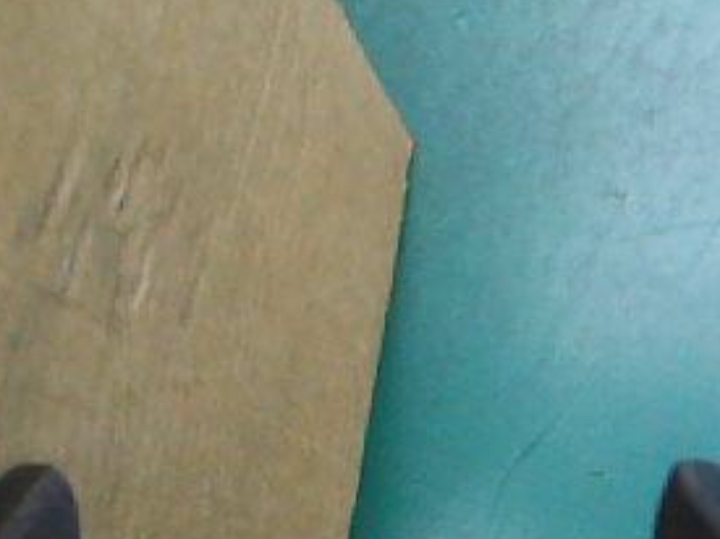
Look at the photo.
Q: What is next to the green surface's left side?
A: A flat brown board with scratches is next to the green surface's left side.
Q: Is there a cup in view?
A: No, there is no cup in view.
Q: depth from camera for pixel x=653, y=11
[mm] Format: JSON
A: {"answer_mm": 257}
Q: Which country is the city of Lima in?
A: Peru
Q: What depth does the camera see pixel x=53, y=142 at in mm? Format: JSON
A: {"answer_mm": 125}
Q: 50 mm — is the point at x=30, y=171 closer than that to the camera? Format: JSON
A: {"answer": false}
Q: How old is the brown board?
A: The photo can't show how old the board is.
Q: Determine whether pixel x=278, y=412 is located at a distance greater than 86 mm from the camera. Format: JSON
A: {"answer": true}
